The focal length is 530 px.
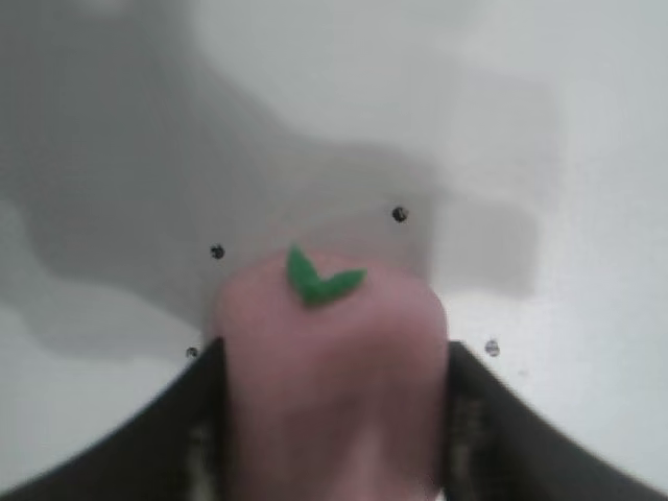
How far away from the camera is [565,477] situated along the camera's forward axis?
0.070 m

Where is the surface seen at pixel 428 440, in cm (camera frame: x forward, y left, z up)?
(10.8, -1.8, -4.1)

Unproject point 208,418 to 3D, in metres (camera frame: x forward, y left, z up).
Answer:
(0.091, 0.022, -0.030)

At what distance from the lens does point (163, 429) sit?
81 mm

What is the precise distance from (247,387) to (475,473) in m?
0.046

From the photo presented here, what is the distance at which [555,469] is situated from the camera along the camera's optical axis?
2.84 inches

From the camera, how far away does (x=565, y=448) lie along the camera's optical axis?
78mm

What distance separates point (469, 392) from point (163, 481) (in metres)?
0.053

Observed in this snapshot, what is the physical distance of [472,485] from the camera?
9.1 centimetres

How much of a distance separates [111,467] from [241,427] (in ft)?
0.126

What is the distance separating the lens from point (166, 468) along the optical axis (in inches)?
2.81

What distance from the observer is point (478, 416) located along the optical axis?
3.50 inches

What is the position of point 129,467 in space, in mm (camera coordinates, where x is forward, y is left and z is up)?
(70, 27, -30)

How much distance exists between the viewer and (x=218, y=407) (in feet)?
0.321

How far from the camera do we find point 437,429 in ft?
0.351
